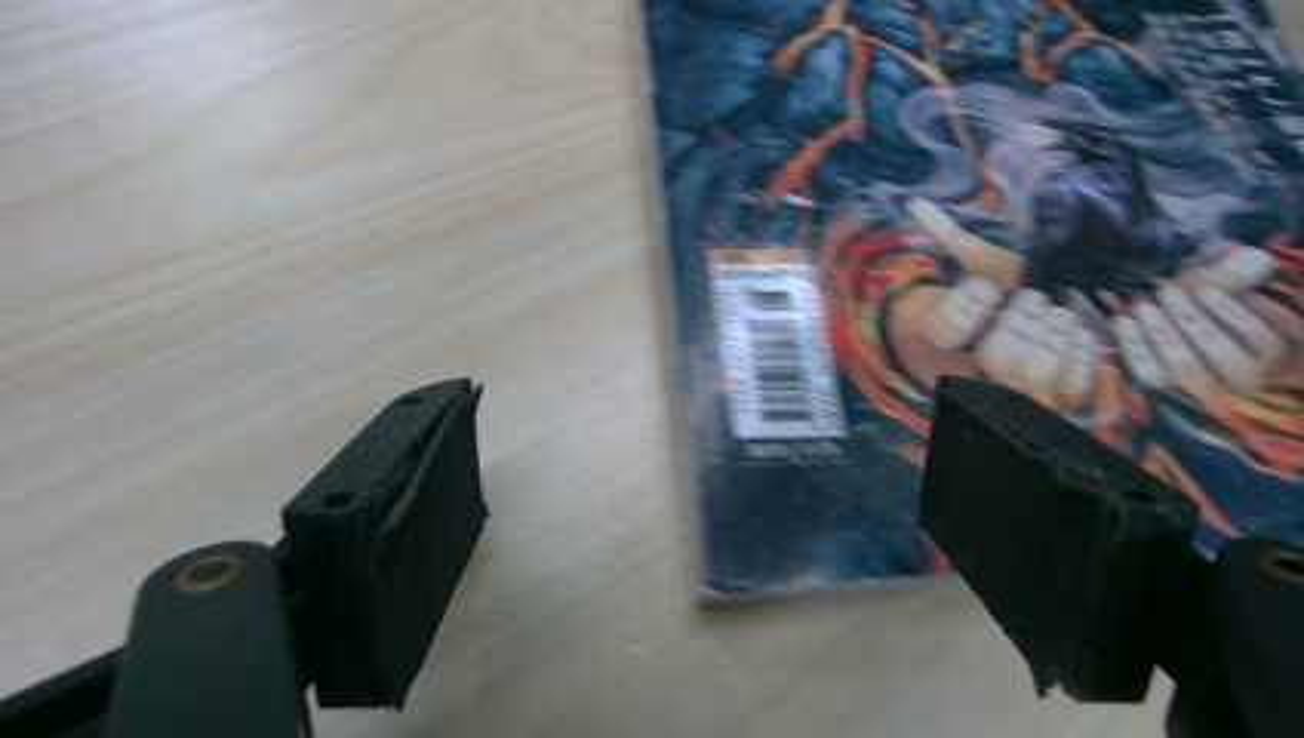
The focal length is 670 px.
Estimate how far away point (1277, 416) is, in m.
0.133
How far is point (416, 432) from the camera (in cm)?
7.6
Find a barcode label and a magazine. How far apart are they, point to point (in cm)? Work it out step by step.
Barcode label: pixel (785, 404), depth ≈ 12.8 cm
Magazine: pixel (985, 186), depth ≈ 15.1 cm
Difference in the image plane ≈ 7.0 cm
Depth difference = 15.1 - 12.8 = 2.3 cm
Total distance = √(difference in the image plane² + depth difference²) = √(7.0² + 2.3²) = 7.4 cm
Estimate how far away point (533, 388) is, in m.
0.123
